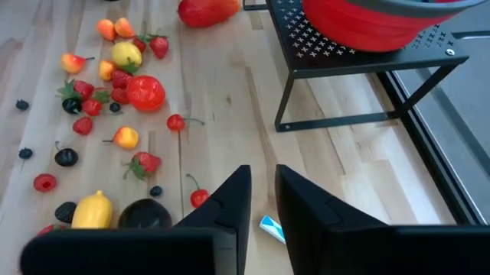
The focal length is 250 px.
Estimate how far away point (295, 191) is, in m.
0.08
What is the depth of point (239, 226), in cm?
6.5
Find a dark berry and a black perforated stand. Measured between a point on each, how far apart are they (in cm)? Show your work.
Dark berry: at (65, 210), depth ≈ 29.3 cm
Black perforated stand: at (318, 58), depth ≈ 27.3 cm
Offset in the image plane ≈ 34.1 cm
Depth offset = 29.3 - 27.3 = 2.0 cm
Distance = sqrt(offset in the image plane^2 + depth offset^2) = sqrt(34.1^2 + 2.0^2) = 34.2 cm
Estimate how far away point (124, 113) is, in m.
0.38
